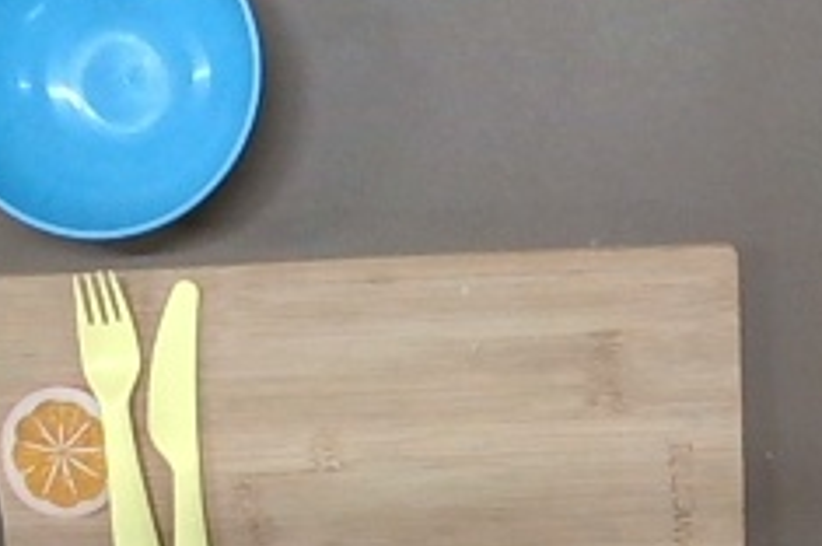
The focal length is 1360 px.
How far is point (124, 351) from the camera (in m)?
0.583
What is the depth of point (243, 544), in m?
0.595
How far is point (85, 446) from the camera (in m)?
0.590
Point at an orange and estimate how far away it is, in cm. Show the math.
Position in the image: (54, 435)
Opposite edges: (46, 391), (58, 516)
Size in the image = sqrt((58 - 46)**2 + (516 - 391)**2) = 126 px
Physical size ~ 5.5 cm
Depth = focal length * physical size / size in the image = 1360 * 5.5 / 126 = 59.4 cm
